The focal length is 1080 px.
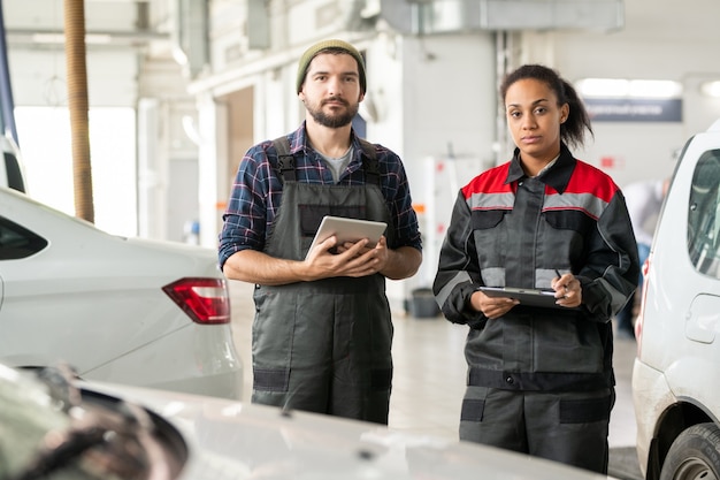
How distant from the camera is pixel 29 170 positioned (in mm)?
27312

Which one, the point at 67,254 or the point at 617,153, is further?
the point at 617,153

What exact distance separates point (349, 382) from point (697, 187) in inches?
52.7

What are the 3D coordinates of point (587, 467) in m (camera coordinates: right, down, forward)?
(0.62, 0.62, 2.96)

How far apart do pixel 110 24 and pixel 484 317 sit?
22966 millimetres

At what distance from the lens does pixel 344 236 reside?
312cm

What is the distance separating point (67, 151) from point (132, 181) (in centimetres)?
202

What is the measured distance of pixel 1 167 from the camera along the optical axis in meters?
6.64

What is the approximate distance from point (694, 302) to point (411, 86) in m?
10.9

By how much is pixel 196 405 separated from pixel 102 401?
0.18 meters

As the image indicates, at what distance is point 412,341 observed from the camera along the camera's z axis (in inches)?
432

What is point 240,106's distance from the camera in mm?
25203

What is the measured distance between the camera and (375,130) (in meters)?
15.0

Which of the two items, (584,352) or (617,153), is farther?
(617,153)

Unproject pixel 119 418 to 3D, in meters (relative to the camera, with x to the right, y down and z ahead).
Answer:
(-0.41, 0.30, 1.82)

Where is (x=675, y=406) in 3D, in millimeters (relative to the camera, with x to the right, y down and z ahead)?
(1026, 542, 3521)

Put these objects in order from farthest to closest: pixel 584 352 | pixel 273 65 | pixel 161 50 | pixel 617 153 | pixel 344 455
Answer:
pixel 161 50 → pixel 273 65 → pixel 617 153 → pixel 584 352 → pixel 344 455

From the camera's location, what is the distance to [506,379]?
9.94ft

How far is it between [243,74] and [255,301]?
705 inches

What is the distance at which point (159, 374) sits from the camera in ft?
14.0

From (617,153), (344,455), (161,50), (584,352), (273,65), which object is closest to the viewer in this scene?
(344,455)

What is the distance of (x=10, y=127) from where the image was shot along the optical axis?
10156mm

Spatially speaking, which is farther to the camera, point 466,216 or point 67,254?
point 67,254
